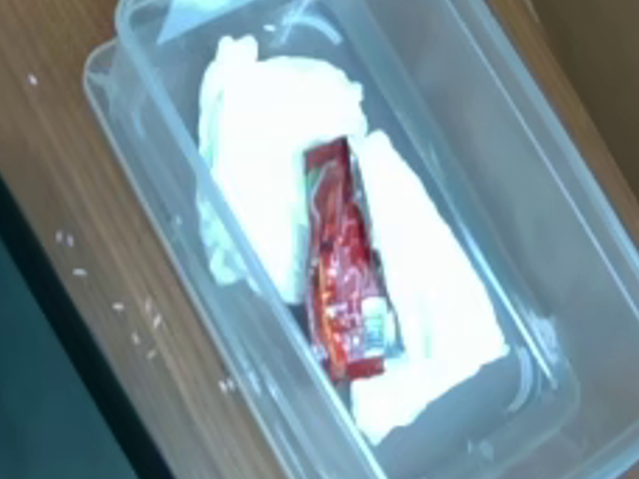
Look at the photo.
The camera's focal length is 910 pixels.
Question: Along the viewing direction, how far away is the spot at pixel x=323, y=278?
Answer: 50.8cm

Question: As seen in the photo, which lies farther from the camera: the spot at pixel x=7, y=427 or the spot at pixel x=525, y=133?
Answer: the spot at pixel x=525, y=133

Question: Depth to the spot at pixel x=620, y=88, please.
Answer: 63.3cm

Question: Is it the spot at pixel x=107, y=438 or the spot at pixel x=587, y=152 that's farther from the camera?
Answer: the spot at pixel x=587, y=152

Question: The spot at pixel x=105, y=396 — depth?
Answer: 47.5cm

Question: how far the spot at pixel x=107, y=438 from the spot at pixel x=620, y=88
Answer: 39.6cm

